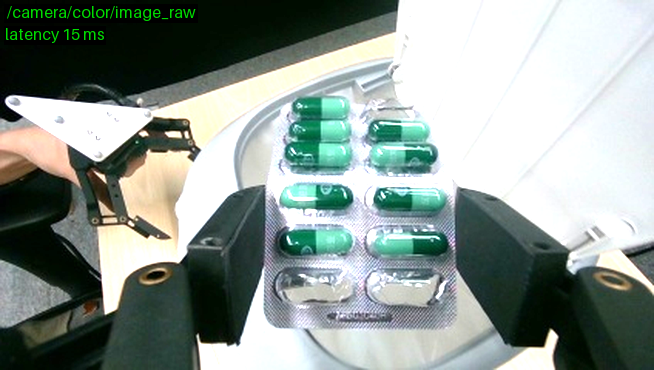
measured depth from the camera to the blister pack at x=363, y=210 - 8.6 cm.
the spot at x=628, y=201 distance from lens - 12.4 cm.
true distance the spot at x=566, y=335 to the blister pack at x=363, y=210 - 4.8 cm.
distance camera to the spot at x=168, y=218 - 45.4 cm.
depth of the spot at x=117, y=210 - 32.1 cm.
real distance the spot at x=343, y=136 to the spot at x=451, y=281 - 4.7 cm.
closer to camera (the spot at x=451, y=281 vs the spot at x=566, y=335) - The spot at x=566, y=335.
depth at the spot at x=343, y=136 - 9.5 cm.
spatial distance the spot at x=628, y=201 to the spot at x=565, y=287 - 9.0 cm.
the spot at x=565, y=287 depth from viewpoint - 6.5 cm.
